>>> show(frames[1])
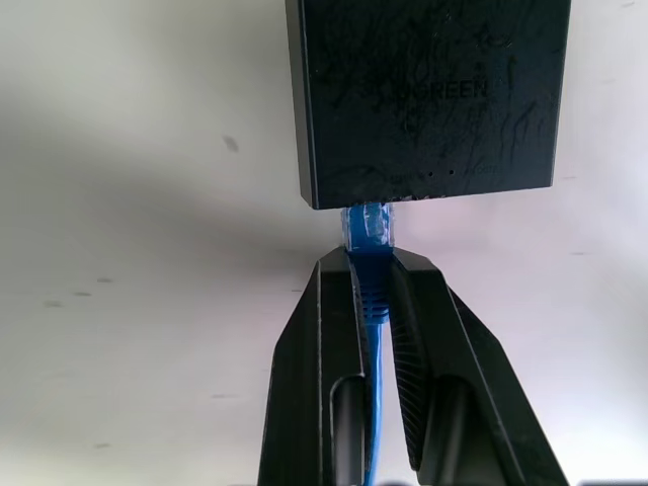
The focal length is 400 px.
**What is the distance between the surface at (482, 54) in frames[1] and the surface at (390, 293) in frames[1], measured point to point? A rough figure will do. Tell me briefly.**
Looks like 2 in.

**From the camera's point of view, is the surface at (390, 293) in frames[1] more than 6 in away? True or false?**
False

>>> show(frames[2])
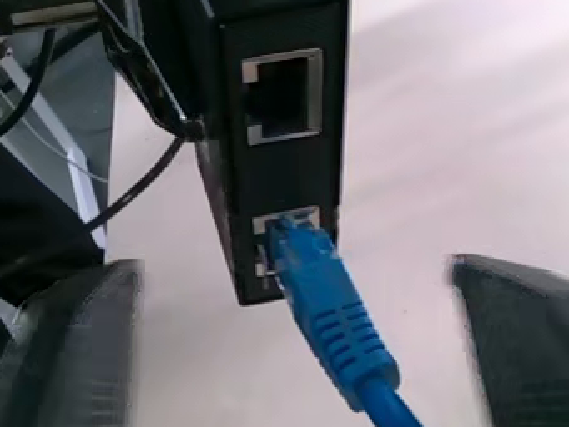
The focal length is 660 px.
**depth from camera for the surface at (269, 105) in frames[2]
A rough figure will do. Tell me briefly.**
Somewhere near 4 in.

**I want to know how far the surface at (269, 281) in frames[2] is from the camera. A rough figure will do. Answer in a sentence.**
The camera is 5 in from the surface at (269, 281) in frames[2].

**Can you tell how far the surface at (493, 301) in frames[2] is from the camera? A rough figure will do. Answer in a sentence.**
Its depth is about 4 in.

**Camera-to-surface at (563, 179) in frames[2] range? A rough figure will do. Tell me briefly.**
Approximately 12 in.

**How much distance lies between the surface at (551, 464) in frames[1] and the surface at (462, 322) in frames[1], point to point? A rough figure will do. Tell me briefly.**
Straight line: 1 in.

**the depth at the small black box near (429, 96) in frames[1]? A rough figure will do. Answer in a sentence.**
The depth is 3 in.

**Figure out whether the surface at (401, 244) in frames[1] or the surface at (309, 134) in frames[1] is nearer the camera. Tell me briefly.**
Should be the surface at (309, 134) in frames[1].

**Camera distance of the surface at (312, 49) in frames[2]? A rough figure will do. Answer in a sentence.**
It's about 4 in away.

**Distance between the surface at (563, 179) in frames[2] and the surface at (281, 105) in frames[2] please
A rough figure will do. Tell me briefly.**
9 in

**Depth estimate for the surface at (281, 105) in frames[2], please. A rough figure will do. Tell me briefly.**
Approximately 4 in.

